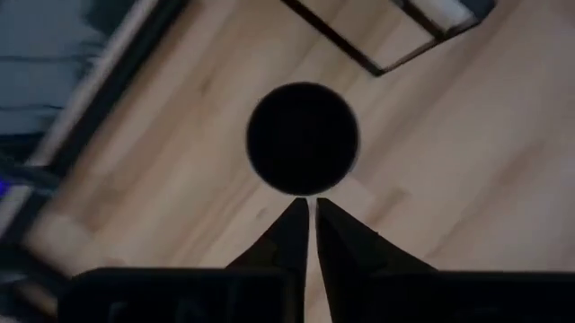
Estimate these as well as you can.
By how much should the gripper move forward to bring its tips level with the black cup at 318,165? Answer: The approach-axis offset between the TCP and the black cup at 318,165 is 69 mm.
